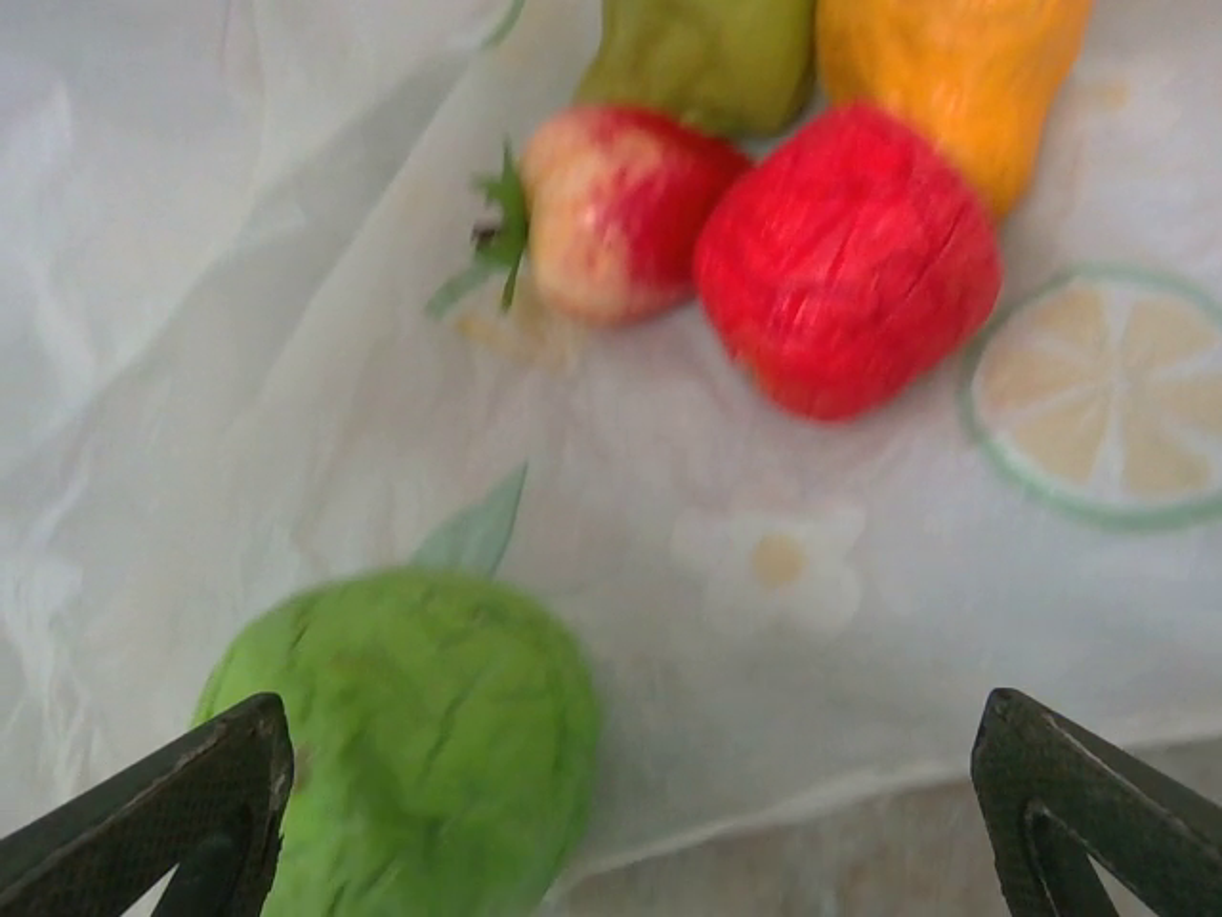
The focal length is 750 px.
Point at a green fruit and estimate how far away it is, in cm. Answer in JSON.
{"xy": [401, 746], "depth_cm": 11.1}
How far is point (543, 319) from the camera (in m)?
0.224
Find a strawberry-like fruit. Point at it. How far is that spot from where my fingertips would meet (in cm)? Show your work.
Where the fingertips would meet: pixel (634, 732), depth ~ 9.5 cm
Strawberry-like fruit: pixel (611, 207), depth ~ 17.9 cm
Ahead = object depth - fingertip depth = 17.9 - 9.5 = 8.4 cm
Right of the fingertips ~ -0.4 cm
Down from the fingertips ~ -9.5 cm
Total distance = sqrt(ahead**2 + right**2 + down**2) = sqrt(8.4**2 + (-0.4)**2 + (-9.5)**2) = 12.7 cm
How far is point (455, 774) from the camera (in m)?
0.112
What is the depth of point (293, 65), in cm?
36.5
